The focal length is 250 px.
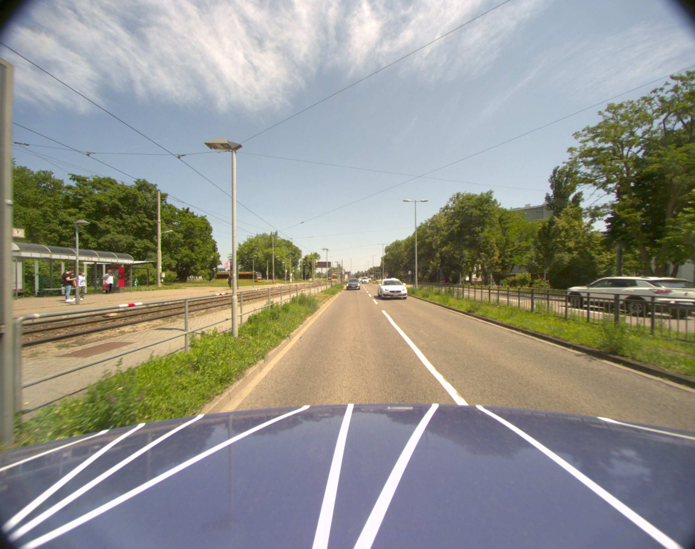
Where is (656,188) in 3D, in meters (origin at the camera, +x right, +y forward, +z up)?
(27.73, 22.18, 7.64)

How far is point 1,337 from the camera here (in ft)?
6.17

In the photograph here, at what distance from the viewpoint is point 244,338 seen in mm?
5409

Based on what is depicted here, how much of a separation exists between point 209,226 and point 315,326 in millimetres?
58310

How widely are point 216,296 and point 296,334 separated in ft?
49.6

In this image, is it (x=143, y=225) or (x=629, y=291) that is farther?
(x=143, y=225)

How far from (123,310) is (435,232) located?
61.7 meters

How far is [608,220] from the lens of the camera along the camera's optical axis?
22664 millimetres

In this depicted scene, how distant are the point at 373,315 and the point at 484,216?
120ft

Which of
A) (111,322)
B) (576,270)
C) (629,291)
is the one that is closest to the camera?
(111,322)

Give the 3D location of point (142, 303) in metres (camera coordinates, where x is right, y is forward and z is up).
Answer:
(-10.95, 13.52, -1.56)

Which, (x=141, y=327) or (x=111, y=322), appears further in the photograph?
(x=141, y=327)

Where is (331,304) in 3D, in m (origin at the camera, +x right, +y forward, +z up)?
(-0.98, 15.52, -1.91)

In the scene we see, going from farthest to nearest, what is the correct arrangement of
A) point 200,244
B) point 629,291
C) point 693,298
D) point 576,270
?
point 200,244 → point 576,270 → point 629,291 → point 693,298

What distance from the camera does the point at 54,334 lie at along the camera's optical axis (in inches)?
88.9

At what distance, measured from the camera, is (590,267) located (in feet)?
77.4

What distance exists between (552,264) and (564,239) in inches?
593

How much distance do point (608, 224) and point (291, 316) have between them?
1128 inches

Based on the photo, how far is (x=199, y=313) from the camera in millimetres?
11391

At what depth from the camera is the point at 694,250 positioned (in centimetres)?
1231

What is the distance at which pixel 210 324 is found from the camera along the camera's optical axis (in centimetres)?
748

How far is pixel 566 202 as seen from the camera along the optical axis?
63.6m

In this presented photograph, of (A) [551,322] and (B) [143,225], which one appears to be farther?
(B) [143,225]
